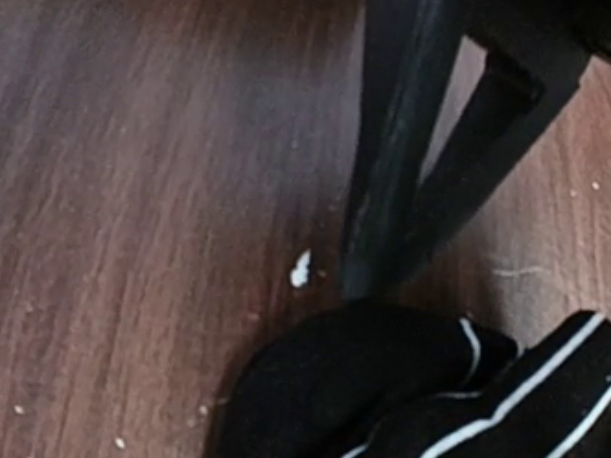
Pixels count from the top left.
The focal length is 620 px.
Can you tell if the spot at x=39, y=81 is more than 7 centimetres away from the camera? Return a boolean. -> true
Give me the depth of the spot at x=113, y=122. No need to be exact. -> around 14 centimetres
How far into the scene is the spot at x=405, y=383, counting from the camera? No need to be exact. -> around 11 centimetres
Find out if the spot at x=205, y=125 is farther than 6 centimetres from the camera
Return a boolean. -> true
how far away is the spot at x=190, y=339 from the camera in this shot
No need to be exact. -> around 12 centimetres
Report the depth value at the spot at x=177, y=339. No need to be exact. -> around 12 centimetres
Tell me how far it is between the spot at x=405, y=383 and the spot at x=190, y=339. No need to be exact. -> around 4 centimetres
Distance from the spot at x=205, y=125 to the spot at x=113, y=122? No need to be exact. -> around 2 centimetres
